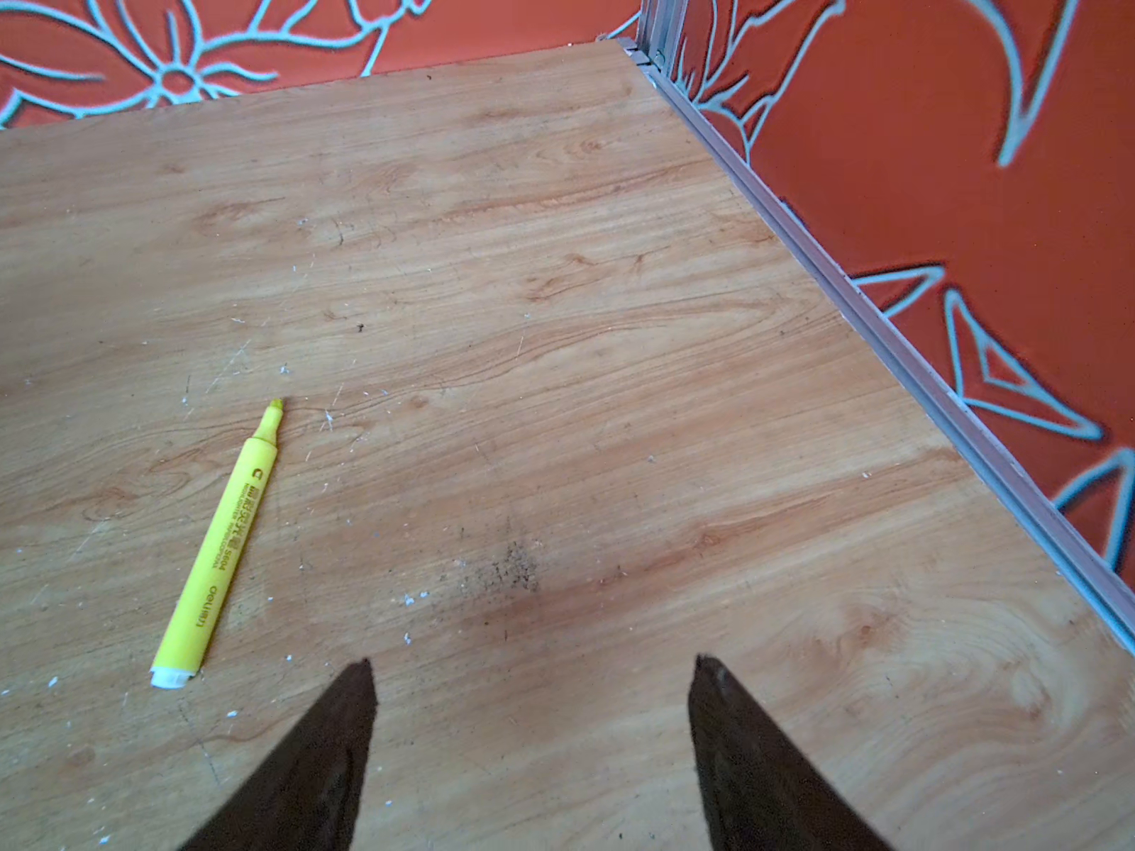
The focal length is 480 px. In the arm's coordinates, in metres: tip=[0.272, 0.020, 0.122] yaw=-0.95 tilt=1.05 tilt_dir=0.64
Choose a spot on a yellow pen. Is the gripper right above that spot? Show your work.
Yellow pen: at (182, 648)
Where the gripper would land: (535, 715)
Offset right in the picture ≈ -0.136 m
Offset up in the picture ≈ 0.021 m
Picture right, in the arm's axes = (cos(yaw), sin(yaw)) = (cos(-0.95), sin(-0.95)) = (0.582, -0.813)
Picture up, in the arm's axes = (-sin(yaw), cos(yaw)) = (0.813, 0.582)
Move = offset right × picture right + offset up × picture up = -0.136 × (0.582, -0.813) + 0.021 × (0.813, 0.582) = (-0.062, 0.123) m
Target = tip + move = (0.272, 0.020) + (-0.062, 0.123) = (0.210, 0.143) m
Distance to move = √((-0.062)² + 0.123²) = 0.138 m
Lined up (within 0.02 m)? 0.138 ≥ 0.02, so no
